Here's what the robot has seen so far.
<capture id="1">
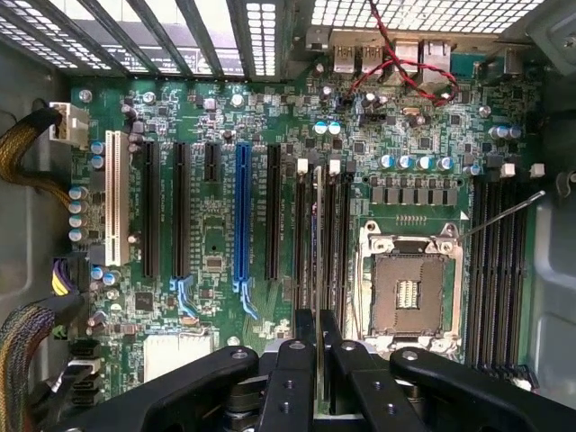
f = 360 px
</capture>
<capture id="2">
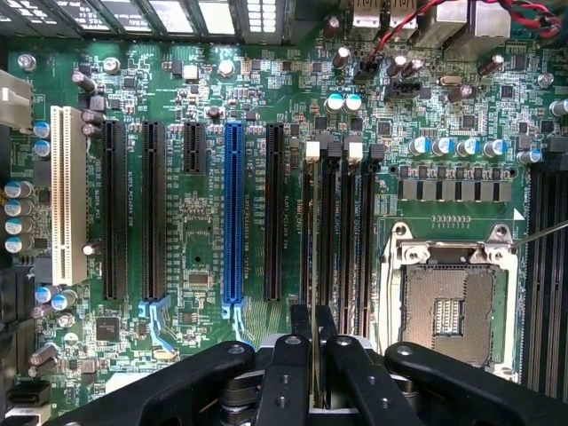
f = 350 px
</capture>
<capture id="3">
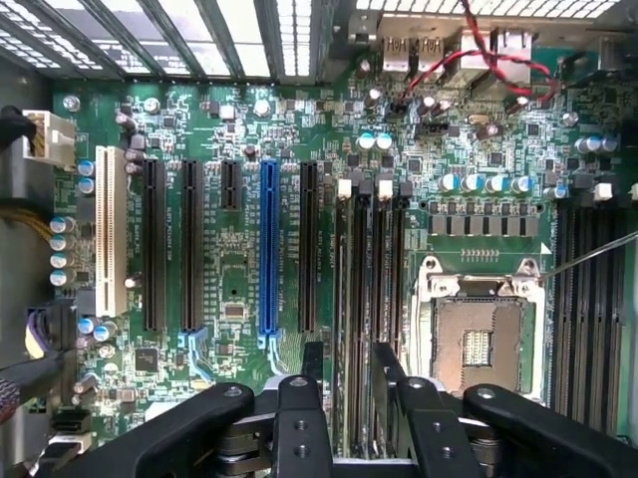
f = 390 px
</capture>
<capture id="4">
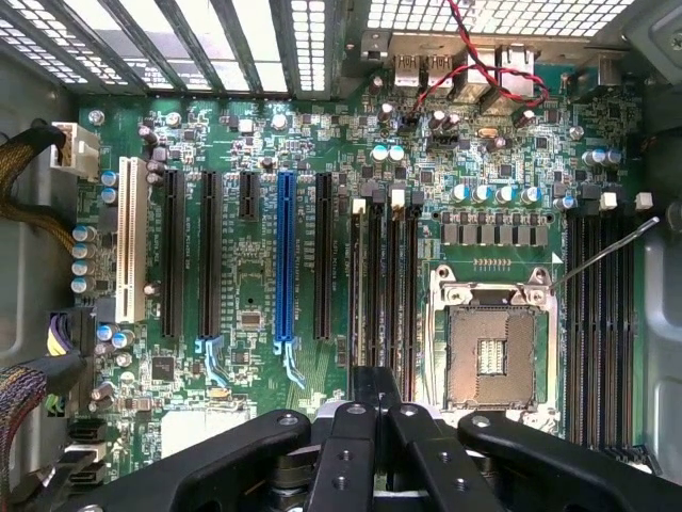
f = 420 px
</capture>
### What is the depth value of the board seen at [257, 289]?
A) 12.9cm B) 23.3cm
B

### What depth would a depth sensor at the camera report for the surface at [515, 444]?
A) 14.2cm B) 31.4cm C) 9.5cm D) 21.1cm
C

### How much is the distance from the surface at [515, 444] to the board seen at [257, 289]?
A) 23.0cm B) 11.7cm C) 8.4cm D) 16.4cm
D

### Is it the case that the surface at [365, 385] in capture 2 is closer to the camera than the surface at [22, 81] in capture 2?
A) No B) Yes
B

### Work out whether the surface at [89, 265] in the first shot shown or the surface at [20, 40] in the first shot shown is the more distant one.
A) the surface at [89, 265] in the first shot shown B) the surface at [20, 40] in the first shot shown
A

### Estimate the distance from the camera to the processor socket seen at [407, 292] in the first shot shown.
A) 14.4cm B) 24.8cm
B

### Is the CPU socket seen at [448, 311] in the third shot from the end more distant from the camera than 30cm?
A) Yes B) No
B

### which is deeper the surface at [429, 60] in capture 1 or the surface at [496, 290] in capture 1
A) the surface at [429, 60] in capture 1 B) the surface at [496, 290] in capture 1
B

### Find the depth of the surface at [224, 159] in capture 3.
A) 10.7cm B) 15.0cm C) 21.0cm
C

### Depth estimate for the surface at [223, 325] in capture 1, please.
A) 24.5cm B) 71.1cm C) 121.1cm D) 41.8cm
A

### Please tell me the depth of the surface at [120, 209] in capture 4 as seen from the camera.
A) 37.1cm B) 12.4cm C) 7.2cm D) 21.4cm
D

